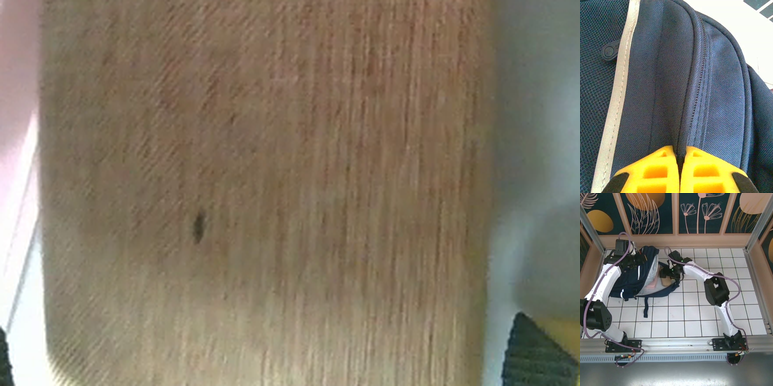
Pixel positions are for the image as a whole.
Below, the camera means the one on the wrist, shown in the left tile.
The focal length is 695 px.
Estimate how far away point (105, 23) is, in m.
0.09
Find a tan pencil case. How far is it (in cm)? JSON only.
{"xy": [269, 27], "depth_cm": 8.2}
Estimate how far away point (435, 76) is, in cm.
7.8
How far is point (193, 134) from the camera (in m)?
0.09
